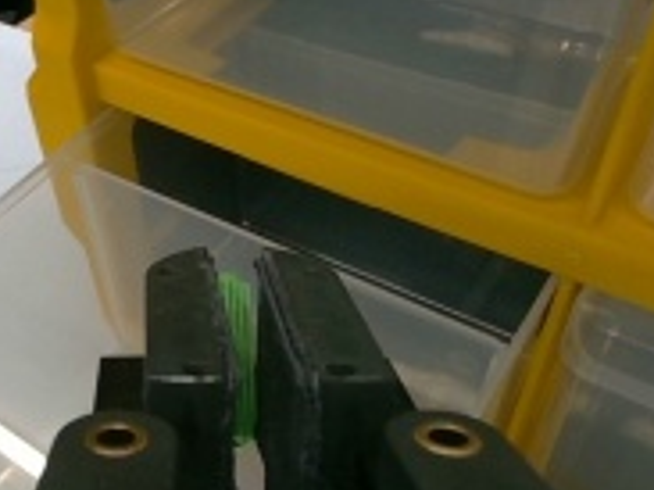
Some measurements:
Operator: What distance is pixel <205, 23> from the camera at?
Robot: Around 0.177 m.
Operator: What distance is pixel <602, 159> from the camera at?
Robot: Around 0.149 m.
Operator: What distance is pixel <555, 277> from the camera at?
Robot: Around 0.158 m.
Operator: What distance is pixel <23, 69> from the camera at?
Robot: Around 0.411 m.
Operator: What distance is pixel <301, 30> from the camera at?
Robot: Around 0.166 m.
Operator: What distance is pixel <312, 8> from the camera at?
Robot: Around 0.162 m.
